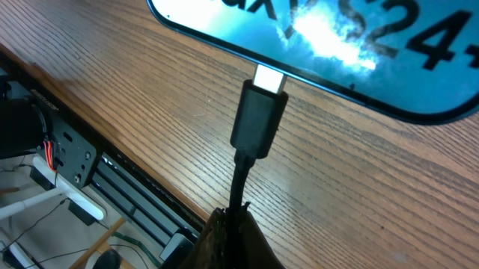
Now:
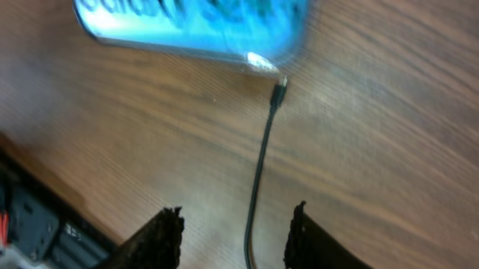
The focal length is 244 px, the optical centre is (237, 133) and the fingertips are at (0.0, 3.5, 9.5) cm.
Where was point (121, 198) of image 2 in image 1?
[153, 130]
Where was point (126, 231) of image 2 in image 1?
[158, 162]
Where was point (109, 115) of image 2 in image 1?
[138, 44]
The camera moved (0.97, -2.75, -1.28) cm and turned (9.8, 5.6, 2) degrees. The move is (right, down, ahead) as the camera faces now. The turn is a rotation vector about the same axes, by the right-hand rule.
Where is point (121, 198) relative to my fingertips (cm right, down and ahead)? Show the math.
Same point in image 1: (153, 130)
Lens distortion: small
Without the rotation = (153, 130) rotated by (-9.8, -5.6, -2) degrees = (125, 176)
Shift in y = 176 - 198 = -22 px
Pixels from centre = 176 - 133 = 43 px
Depth = (focal length * move down - pixels from centre * move ahead) / shift = (244 * (-2.75) - 43 * (-1.28)) / (-22) = (-671 - (-55.04)) / (-22) = -615.96 / (-22) = 28.0 cm
Right of the camera ~ -13.4 cm
Down from the camera ~ 7.6 cm
From the fingertips = (right, down, depth) - fingertips = (-13.4, 7.6, 28.0) - (0.0, 3.5, 9.5) = (-13.4, 4.1, 18.5) cm
Would the fingertips close on that exact spot? no
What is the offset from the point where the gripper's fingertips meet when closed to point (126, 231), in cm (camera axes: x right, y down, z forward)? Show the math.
Same point in image 1: (158, 162)
Lens distortion: small
Without the rotation = (158, 162) rotated by (-9.8, -5.6, -2) degrees = (129, 211)
Shift in y = 211 - 231 = -20 px
Pixels from centre = 211 - 133 = 78 px
Depth = (focal length * move down - pixels from centre * move ahead) / shift = (244 * (-2.75) - 78 * (-1.28)) / (-20) = (-671 - (-99.84)) / (-20) = -571.16 / (-20) = 28.6 cm
Right of the camera ~ -13.2 cm
Down from the camera ~ 11.6 cm
From the fingertips = (right, down, depth) - fingertips = (-13.2, 11.6, 28.6) - (0.0, 3.5, 9.5) = (-13.2, 8.1, 19.1) cm
Would the fingertips close on that exact spot? no
